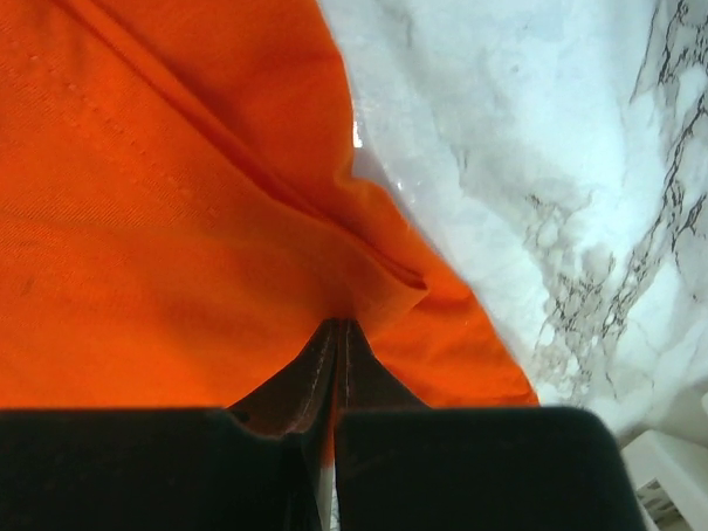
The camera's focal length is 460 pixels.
> camera to the surface at [659, 474] distance pls
9.0 inches.
> Depth to the surface at [699, 240], please.
7.0 inches.
> Estimate, in the real 3D scene, the distance from the surface at [699, 240] to the surface at [256, 56].
7.0 inches.
> camera to the surface at [48, 160] distance pls
4.3 inches.
